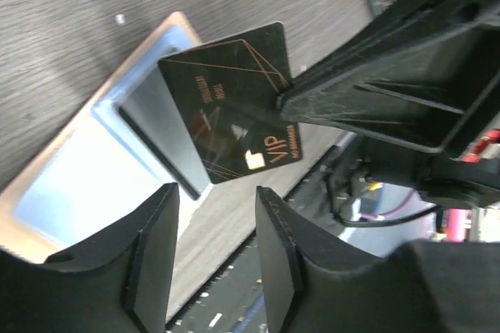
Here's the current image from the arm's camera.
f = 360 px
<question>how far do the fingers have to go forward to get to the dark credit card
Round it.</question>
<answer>4 centimetres</answer>
